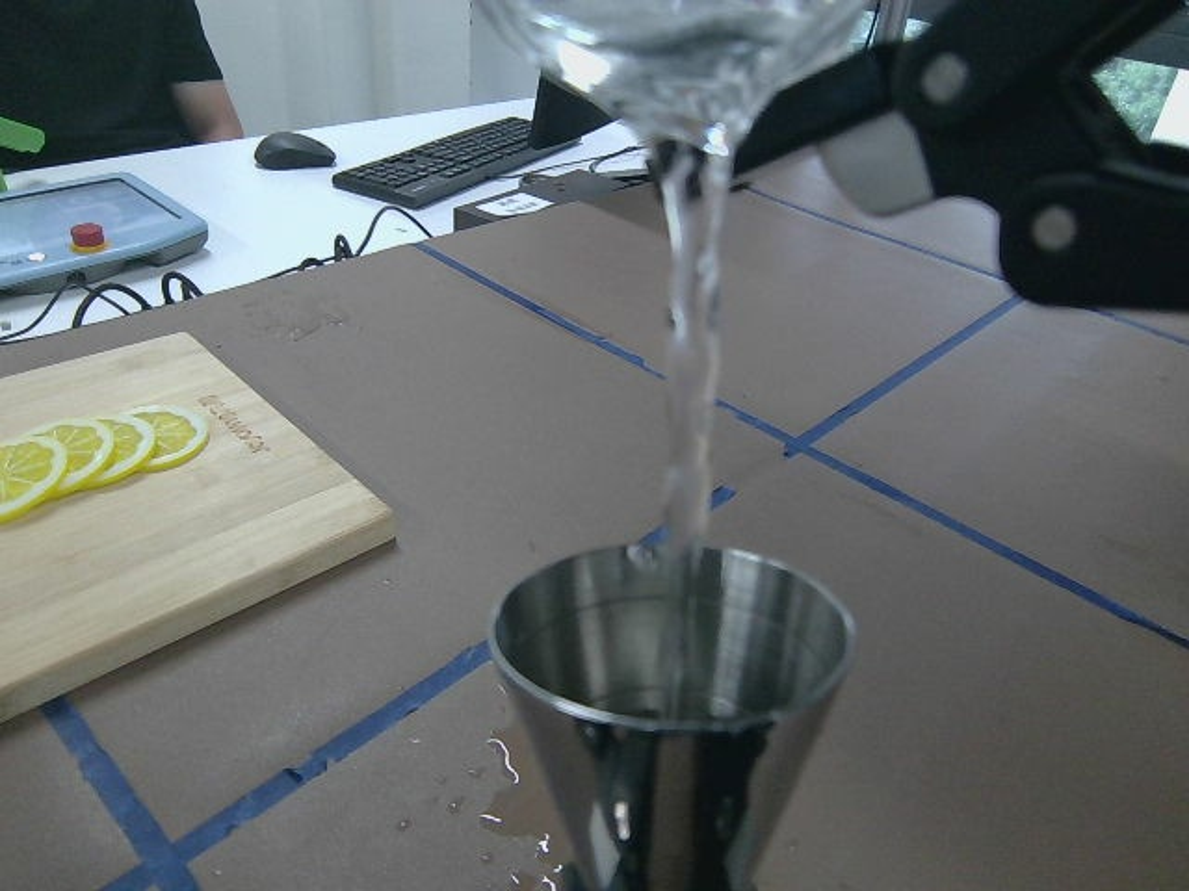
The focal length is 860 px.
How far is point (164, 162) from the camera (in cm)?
117.9
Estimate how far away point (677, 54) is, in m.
0.101
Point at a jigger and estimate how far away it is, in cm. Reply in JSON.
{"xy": [671, 793], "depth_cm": 10.2}
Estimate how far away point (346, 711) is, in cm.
34.5
